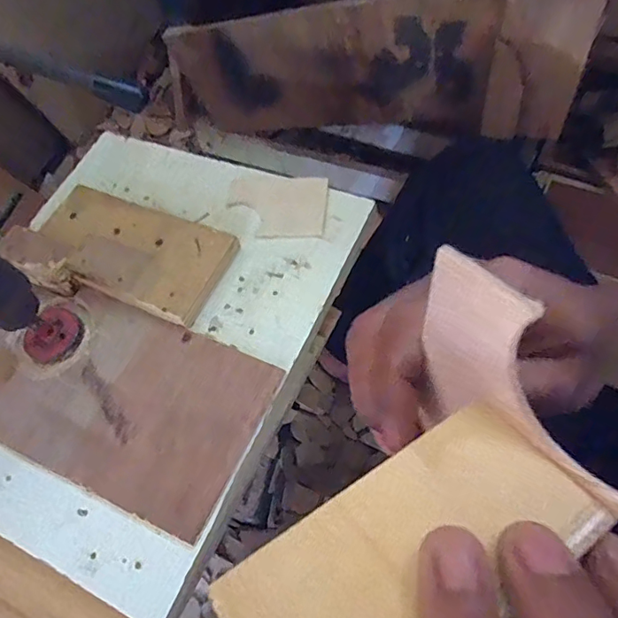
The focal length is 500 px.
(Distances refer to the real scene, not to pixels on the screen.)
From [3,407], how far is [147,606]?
0.713 ft

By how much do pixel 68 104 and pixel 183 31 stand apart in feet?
1.354

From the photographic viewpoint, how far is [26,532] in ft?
1.258

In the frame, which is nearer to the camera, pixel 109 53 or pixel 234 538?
pixel 234 538

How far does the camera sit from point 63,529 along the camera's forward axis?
0.380 metres

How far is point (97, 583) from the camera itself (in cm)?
35.8

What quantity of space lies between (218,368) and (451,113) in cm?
53.0

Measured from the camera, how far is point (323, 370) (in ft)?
2.803

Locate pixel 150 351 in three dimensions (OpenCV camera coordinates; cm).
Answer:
(-14.0, 3.7, 43.9)

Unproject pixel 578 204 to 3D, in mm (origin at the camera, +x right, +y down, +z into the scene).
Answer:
(451, -175, 833)

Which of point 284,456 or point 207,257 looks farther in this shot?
point 284,456

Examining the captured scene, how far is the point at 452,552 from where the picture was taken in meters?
0.108

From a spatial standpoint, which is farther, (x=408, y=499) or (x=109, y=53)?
(x=109, y=53)

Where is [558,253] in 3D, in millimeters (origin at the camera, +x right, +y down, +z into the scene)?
(223, -49, 444)

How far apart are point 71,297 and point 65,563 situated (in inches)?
9.19

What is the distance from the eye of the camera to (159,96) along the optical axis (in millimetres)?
1202

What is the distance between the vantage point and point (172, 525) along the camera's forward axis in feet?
1.190

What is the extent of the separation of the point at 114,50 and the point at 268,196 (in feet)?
2.860

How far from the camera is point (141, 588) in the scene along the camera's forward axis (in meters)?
0.351

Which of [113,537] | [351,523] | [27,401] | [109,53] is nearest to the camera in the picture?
[351,523]

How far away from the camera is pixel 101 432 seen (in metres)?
0.408

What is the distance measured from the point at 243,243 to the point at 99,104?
2.740ft

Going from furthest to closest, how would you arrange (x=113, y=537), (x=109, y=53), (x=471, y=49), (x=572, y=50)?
(x=109, y=53)
(x=471, y=49)
(x=572, y=50)
(x=113, y=537)
